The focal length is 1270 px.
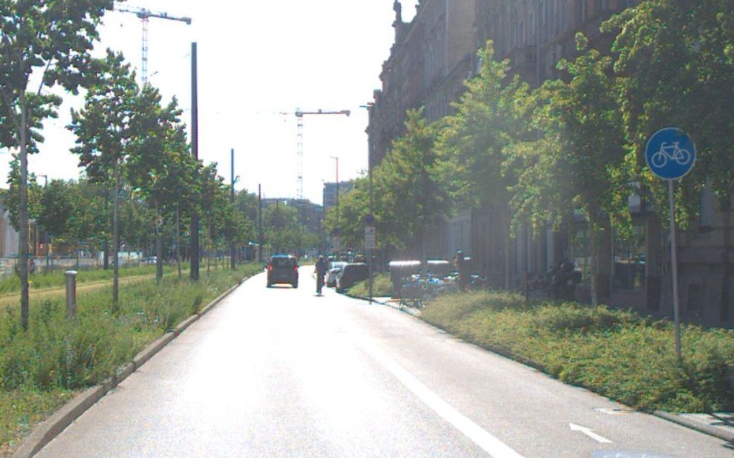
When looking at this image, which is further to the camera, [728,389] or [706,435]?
[728,389]

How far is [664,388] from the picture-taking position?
49.0 feet

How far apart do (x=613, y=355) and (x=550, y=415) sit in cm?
403

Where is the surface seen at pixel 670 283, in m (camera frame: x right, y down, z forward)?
(8.15, 1.41, 34.70)

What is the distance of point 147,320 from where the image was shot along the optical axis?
995 inches

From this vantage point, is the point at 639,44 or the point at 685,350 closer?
the point at 685,350

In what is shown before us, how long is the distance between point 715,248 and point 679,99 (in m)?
16.2

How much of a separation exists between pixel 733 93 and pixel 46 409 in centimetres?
894

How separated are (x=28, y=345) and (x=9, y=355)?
16.1 inches

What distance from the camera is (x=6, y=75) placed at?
622 inches

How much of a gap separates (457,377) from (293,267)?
56611mm

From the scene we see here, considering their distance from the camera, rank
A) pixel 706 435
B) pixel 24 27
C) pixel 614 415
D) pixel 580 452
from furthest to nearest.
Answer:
pixel 24 27
pixel 614 415
pixel 706 435
pixel 580 452

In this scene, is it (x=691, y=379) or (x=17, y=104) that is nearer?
(x=691, y=379)

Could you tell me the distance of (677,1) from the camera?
55.2 ft

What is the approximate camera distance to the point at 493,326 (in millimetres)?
25997

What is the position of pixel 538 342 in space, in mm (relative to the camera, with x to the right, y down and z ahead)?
(2954, 1874, 22098)

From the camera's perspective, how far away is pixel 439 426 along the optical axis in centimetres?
1243

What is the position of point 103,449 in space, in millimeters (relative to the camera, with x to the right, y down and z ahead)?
(-2144, 1712, 10231)

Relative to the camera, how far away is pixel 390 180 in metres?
57.4

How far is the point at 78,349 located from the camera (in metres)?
15.0

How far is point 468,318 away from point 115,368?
1451 centimetres

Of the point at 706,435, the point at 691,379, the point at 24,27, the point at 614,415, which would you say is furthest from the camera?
the point at 24,27

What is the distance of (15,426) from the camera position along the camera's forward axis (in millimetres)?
10734
